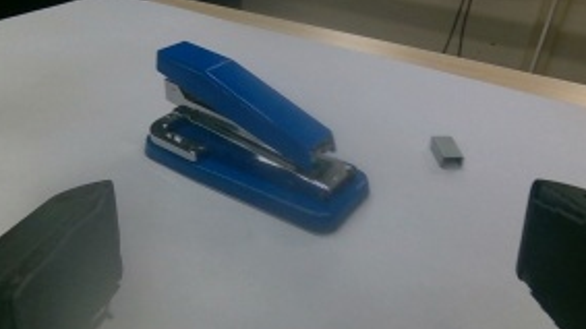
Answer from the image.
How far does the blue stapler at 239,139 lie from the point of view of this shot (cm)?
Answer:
24.4cm
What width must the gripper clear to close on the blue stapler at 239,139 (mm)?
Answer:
59mm
